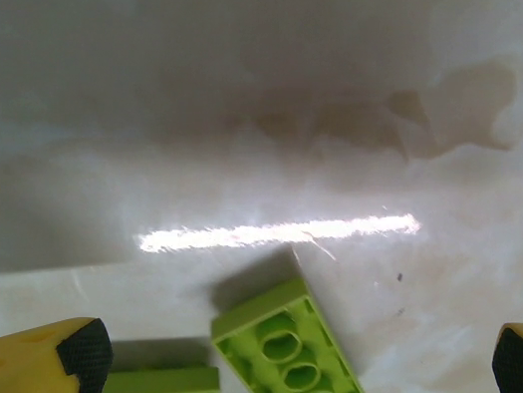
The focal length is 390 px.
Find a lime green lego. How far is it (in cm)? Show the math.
Position in the image: (274, 338)
Endpoints: (250, 389), (336, 343)
Apparent span = √((336 − 250)² + (389 − 343)²) = 98 px
Actual span ≈ 3.1 cm
Distance = focal length × actual span / apparent span = 390 × 3.1 / 98 = 12.3 cm
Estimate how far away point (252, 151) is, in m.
0.106
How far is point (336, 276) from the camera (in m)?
0.129
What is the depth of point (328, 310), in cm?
13.4
